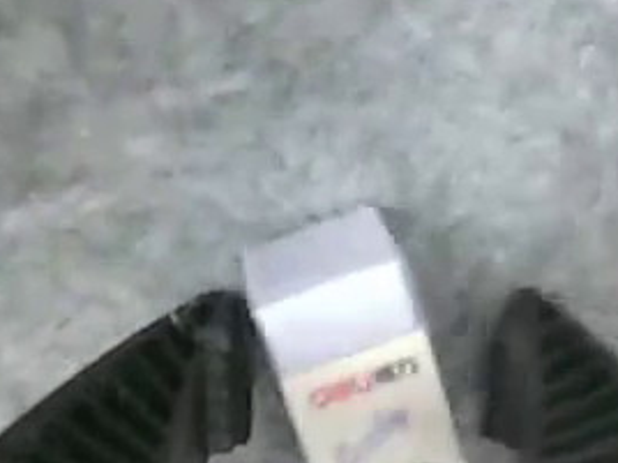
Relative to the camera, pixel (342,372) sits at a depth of 4.4 inches.
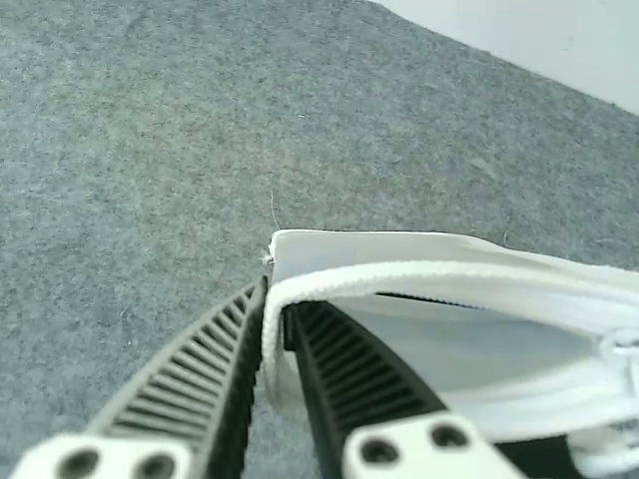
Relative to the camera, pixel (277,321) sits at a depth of 4.9 inches.
